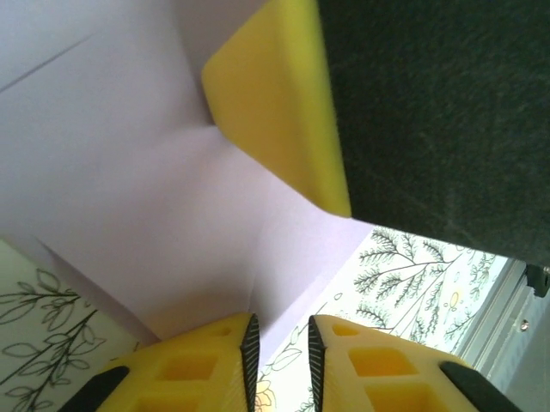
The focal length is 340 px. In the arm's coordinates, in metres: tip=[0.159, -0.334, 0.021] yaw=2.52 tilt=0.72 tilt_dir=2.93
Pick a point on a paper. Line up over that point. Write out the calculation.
Paper: pixel (130, 172)
Going straight down, the gripper lands at: (267, 318)
Offset right in the image ≈ -0.035 m
Offset up in the image ≈ 0.047 m
Image right, in the arm's axes = (cos(yaw), sin(yaw)) = (cos(2.52), sin(2.52)) = (-0.813, 0.582)
Image up, in the arm's axes = (-sin(yaw), cos(yaw)) = (-0.582, -0.813)
Move = offset right * image right + offset up * image up = -0.035 * (-0.813, 0.582) + 0.047 * (-0.582, -0.813) = (0.001, -0.059) m
New position = tip + move = (0.159, -0.334) + (0.001, -0.059) = (0.160, -0.393) m
Distance to move = sqrt(0.001^2 + (-0.059)^2) = 0.059 m
Already lined up (within 0.02 m)? 0.059 >= 0.02, so no
